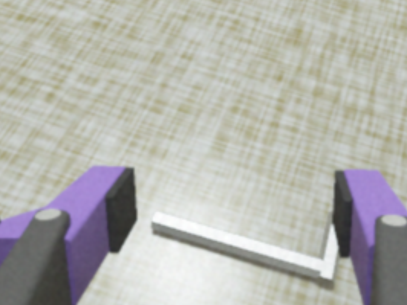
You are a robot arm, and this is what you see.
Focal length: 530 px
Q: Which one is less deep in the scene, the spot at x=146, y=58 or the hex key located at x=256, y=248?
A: hex key located at x=256, y=248
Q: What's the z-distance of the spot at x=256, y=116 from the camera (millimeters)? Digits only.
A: 217
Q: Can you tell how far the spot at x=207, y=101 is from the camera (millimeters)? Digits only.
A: 221
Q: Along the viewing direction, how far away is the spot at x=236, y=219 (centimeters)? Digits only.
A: 19.3
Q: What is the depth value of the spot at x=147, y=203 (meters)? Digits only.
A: 0.196
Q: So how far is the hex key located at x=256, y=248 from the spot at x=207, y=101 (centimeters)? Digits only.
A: 7.0
